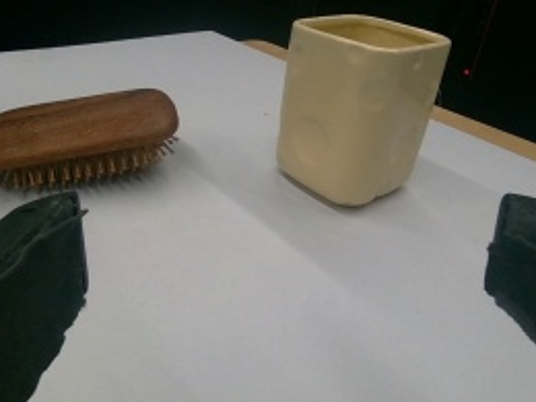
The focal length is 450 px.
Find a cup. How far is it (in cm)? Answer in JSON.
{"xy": [367, 62], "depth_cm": 24.8}
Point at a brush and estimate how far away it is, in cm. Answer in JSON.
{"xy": [69, 143], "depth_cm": 27.6}
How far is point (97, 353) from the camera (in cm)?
19.5
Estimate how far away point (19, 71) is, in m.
0.482
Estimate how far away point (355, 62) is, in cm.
25.2
